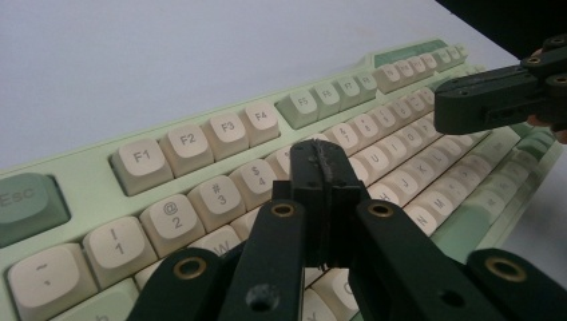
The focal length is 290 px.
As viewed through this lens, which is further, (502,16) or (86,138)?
(502,16)

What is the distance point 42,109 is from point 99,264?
113 millimetres

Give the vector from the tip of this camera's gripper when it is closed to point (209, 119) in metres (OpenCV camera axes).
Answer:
(-0.043, -0.020, 0.017)

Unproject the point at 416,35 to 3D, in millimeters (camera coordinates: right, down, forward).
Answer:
(164, -154, 355)

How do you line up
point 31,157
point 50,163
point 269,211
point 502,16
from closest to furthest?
point 269,211 → point 50,163 → point 31,157 → point 502,16

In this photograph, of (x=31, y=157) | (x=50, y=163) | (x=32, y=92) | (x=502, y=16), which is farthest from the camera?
(x=502, y=16)

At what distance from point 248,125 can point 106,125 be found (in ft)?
0.27

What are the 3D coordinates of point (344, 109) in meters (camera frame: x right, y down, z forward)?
(0.037, -0.031, 0.177)

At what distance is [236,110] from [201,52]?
0.10 metres

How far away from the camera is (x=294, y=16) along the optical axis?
29.5 cm

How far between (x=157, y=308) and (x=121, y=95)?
0.16 meters

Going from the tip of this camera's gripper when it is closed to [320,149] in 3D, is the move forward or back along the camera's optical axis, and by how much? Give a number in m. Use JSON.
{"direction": "back", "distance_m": 0.021}

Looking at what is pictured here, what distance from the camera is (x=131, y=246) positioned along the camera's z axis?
9.3cm

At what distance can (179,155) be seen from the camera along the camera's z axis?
0.375ft

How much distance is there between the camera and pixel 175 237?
0.10m

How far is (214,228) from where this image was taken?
0.11m

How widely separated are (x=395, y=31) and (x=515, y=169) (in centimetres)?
22.1

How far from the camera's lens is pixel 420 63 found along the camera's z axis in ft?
0.74

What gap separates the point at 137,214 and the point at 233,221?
3.5 centimetres

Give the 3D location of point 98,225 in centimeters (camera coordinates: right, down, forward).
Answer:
(-6.4, 2.2, 10.0)

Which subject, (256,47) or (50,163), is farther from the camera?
(256,47)

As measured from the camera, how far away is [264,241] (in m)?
0.06

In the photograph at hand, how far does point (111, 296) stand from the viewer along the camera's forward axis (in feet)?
0.28

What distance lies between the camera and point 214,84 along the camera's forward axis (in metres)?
0.20

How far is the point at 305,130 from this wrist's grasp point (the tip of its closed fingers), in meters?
0.05

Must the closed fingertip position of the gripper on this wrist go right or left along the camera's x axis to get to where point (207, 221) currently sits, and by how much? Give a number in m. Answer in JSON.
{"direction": "left", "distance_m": 0.038}

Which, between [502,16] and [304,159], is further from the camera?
[502,16]
